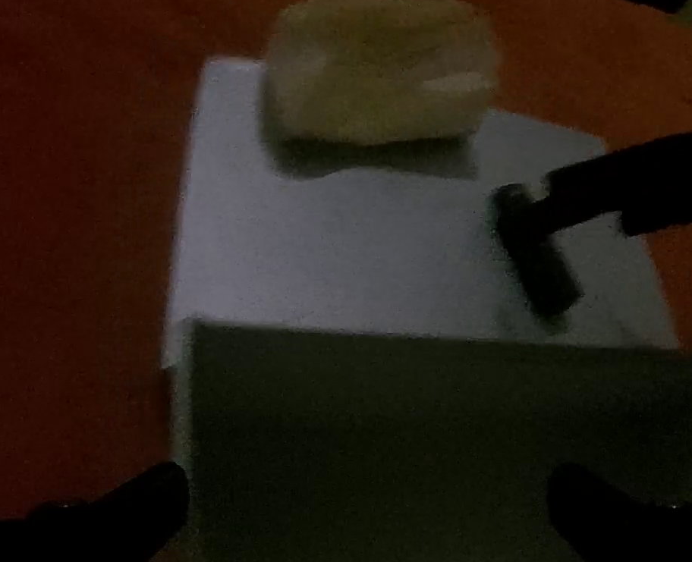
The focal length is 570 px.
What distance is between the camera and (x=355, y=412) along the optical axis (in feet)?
0.914

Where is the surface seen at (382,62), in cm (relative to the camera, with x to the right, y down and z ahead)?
(2.2, -14.1, 34.7)

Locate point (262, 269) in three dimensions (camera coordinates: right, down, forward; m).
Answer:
(-0.046, -0.006, 0.312)

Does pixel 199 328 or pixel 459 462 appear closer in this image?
pixel 199 328

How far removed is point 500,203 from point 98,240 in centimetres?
25.8

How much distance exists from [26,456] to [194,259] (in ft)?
0.462

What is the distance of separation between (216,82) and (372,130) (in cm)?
11.7

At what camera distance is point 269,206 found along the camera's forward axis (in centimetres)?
33.6

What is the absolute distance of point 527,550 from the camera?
11.37 inches

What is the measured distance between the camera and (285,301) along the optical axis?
305mm

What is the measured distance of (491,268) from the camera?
357 millimetres

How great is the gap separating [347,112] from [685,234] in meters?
0.363

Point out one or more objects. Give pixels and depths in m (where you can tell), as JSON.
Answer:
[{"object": "pack", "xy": [383, 80], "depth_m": 0.352}, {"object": "stick", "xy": [539, 258], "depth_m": 0.345}, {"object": "sheet", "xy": [338, 265], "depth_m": 0.327}, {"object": "open white box", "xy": [451, 417]}]

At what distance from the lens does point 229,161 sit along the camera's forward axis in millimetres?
345

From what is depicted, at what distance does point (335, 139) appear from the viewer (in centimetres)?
36.2

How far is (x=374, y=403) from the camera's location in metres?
0.272

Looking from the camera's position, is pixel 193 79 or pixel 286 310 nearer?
pixel 286 310
